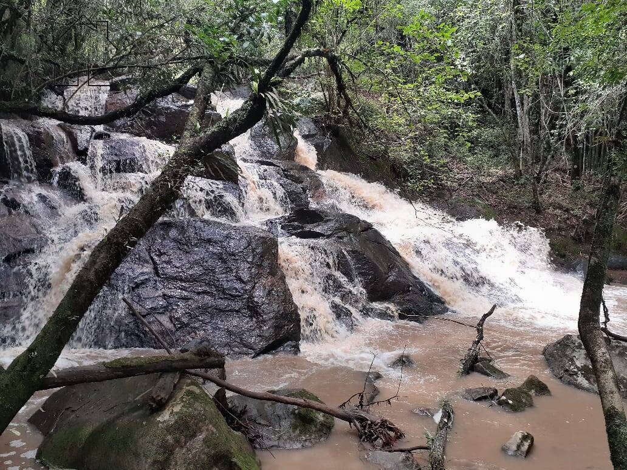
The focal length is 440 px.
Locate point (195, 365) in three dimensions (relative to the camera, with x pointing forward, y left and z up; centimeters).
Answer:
(308, 82, -91)

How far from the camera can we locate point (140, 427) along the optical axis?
283 cm

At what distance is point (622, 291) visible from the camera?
414 inches

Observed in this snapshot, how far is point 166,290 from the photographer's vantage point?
6.46 metres

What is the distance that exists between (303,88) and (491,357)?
1084 cm

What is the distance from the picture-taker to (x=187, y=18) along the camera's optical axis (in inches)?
178

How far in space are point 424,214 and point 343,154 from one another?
342 centimetres

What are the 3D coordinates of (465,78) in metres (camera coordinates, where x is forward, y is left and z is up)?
(9.14, -3.17, 3.27)

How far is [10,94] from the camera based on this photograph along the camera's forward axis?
21.3ft

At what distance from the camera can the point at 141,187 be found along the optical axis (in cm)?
912

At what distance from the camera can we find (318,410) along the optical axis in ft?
10.7

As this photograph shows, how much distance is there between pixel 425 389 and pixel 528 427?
1.16 m

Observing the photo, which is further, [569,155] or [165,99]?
[569,155]

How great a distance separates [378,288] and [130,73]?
18.4ft

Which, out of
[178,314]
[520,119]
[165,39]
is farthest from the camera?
[520,119]

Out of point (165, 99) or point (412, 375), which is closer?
point (412, 375)

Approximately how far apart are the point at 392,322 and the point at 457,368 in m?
2.35

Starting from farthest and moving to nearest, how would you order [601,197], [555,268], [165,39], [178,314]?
[555,268]
[178,314]
[165,39]
[601,197]

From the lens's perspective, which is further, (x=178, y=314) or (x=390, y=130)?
(x=390, y=130)

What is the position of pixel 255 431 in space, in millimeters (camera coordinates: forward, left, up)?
(3512, 464, -1572)

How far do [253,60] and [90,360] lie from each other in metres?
4.16

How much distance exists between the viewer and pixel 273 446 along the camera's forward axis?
3527 millimetres

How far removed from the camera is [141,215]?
2.92 m
